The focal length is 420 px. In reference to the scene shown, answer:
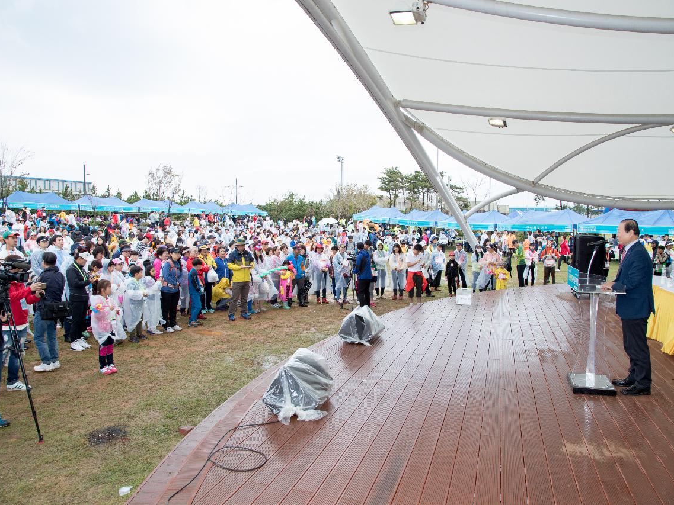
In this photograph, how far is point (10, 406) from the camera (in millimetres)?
5733

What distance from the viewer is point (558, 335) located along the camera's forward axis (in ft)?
23.9

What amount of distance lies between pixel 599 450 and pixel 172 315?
335 inches

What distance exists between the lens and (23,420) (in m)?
5.35

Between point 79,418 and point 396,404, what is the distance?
13.2 ft

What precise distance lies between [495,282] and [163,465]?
39.5ft

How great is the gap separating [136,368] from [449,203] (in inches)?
360

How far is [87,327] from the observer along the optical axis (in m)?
9.27

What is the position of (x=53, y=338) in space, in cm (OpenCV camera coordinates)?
(-465, 141, 710)

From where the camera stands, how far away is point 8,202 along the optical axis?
29729 millimetres

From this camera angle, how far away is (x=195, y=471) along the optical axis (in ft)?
10.7

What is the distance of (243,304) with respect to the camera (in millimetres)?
11098

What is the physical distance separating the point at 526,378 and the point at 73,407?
5.87m

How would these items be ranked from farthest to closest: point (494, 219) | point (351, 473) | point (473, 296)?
1. point (494, 219)
2. point (473, 296)
3. point (351, 473)

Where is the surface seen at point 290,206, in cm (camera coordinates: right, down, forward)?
(-580, -582, 5370)

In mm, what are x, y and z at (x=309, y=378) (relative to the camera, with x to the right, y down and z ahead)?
(-286, 1310, 4411)

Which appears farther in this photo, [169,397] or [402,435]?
[169,397]

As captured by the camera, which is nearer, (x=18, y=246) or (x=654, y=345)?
(x=654, y=345)

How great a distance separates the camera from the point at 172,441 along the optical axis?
16.1ft

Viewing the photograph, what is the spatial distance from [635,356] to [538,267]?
20268 mm

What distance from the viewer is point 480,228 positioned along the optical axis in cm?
3101

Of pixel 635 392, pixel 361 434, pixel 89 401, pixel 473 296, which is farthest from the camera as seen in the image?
pixel 473 296

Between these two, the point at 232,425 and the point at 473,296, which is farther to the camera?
the point at 473,296
